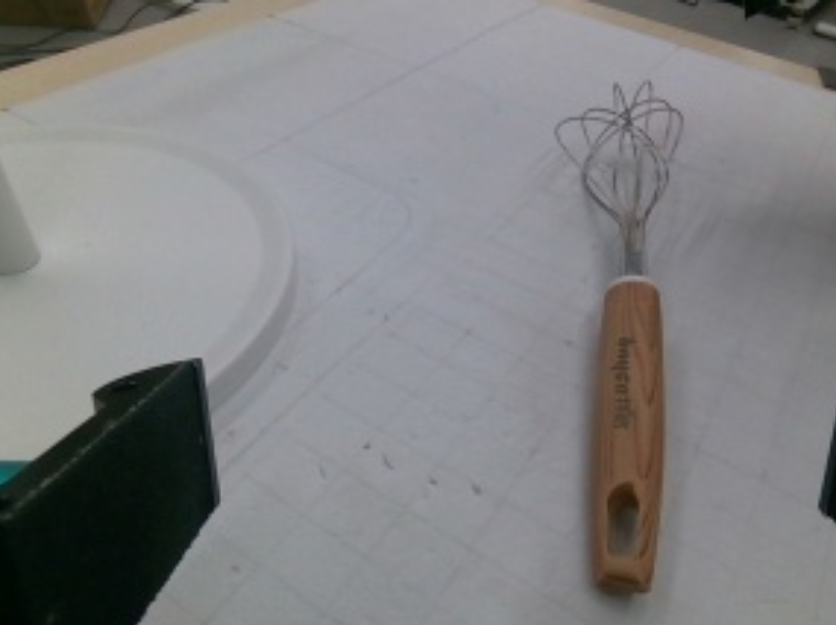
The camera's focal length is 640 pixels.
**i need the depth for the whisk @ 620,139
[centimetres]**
39.0 cm

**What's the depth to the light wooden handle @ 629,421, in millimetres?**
206 mm

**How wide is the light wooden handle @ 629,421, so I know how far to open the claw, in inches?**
0.8 in

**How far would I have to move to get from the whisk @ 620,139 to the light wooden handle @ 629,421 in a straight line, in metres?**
0.243 m

